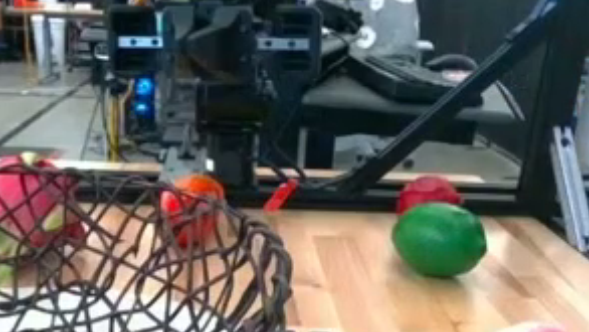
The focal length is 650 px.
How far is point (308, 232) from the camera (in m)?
0.55
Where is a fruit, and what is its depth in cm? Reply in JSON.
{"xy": [437, 232], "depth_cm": 47.3}
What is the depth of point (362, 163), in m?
0.63
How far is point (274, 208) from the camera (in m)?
0.59
